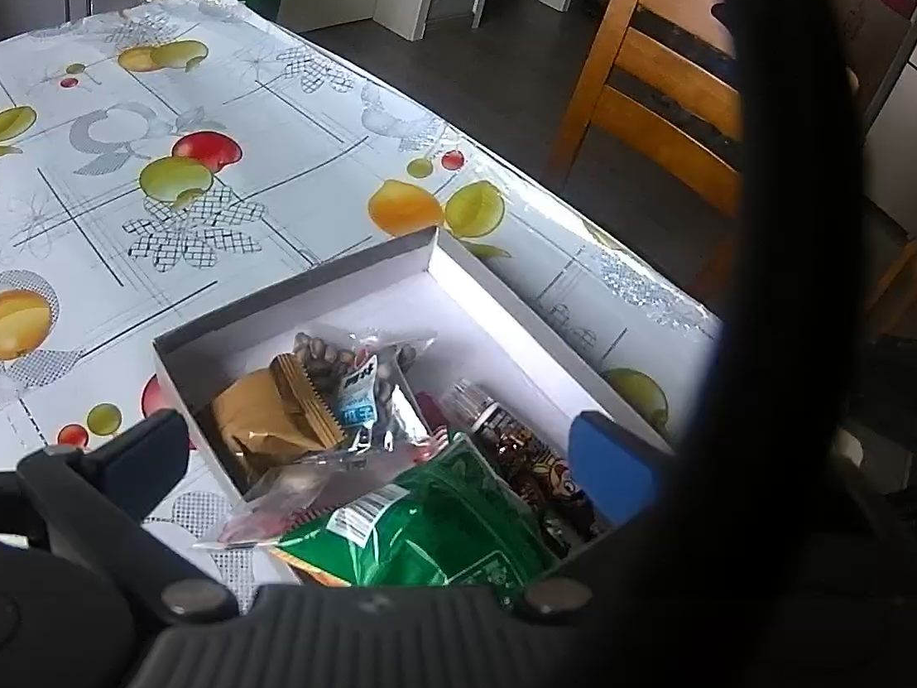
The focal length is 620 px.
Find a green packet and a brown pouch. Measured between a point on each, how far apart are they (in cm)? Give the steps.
Green packet: pixel (445, 521), depth ≈ 21.0 cm
Brown pouch: pixel (271, 416), depth ≈ 26.6 cm
Gap in the image plane ≈ 7.6 cm
Depth gap = 26.6 − 21.0 = 5.6 cm
Straight-line distance = √(gap in the image plane² + depth gap²) = √(7.6² + 5.6²) = 9.4 cm
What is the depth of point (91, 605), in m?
0.05
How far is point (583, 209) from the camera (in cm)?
177.6
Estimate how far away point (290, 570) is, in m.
0.23
